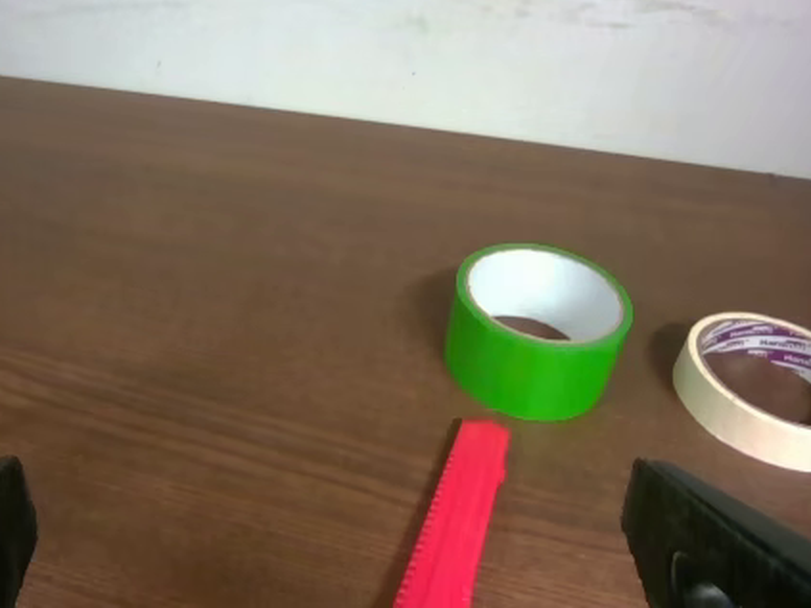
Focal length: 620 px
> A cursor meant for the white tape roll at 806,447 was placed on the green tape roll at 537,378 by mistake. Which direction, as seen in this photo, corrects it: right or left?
Right.
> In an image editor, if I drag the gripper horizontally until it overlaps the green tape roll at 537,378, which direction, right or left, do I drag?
Right.
